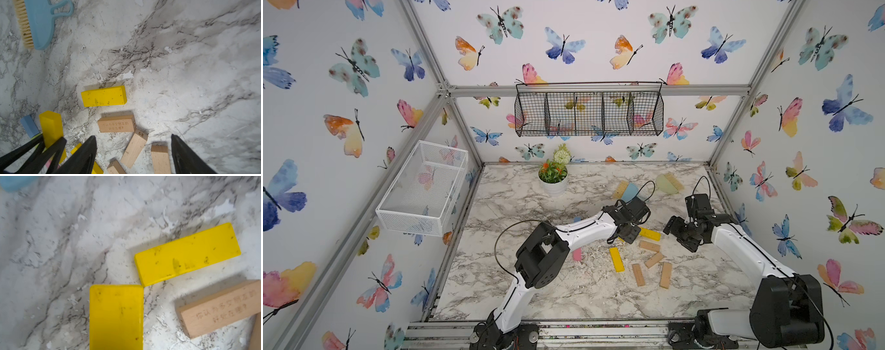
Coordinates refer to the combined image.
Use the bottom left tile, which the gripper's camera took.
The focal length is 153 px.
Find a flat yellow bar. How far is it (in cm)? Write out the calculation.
Position in the image: (187, 254)
Edges: (137, 271), (236, 238)
Size in pixels = sqrt((236 - 137)^2 + (271 - 238)^2) = 104 px
Physical size: about 9.2 cm
Depth = focal length * physical size / size in pixels = 153 * 9.2 / 104 = 13.5 cm
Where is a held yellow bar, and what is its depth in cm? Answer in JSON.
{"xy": [116, 324], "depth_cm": 7.5}
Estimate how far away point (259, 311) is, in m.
0.134
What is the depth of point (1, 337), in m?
0.157
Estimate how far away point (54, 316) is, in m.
0.156
